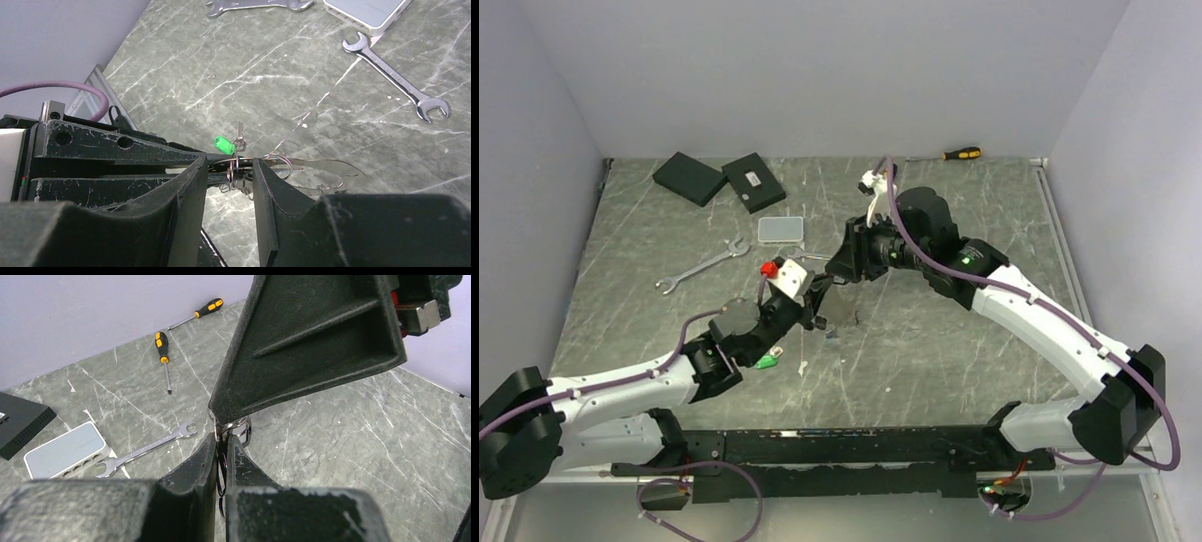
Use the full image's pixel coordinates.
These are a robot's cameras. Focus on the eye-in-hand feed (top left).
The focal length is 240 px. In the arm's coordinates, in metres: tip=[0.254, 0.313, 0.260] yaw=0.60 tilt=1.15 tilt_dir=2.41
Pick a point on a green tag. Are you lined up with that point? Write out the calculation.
Green tag: at (223, 145)
Spot straight below the gripper: (313, 176)
Error right in the image ≈ -0.152 m
Error up in the image ≈ 0.056 m
Image right, in the arm's axes = (cos(yaw), sin(yaw)) = (cos(0.60), sin(0.60)) = (0.825, 0.565)
Image up, in the arm's axes = (-sin(yaw), cos(yaw)) = (-0.565, 0.825)
Move = error right × image right + error up × image up = -0.152 × (0.825, 0.565) + 0.056 × (-0.565, 0.825) = (-0.157, -0.040) m
Target = tip + move = (0.254, 0.313) + (-0.157, -0.040) = (0.097, 0.273) m
Length of the move = √((-0.157)² + (-0.040)²) = 0.162 m
Lined up (within 0.02 m)? 0.162 ≥ 0.02, so no
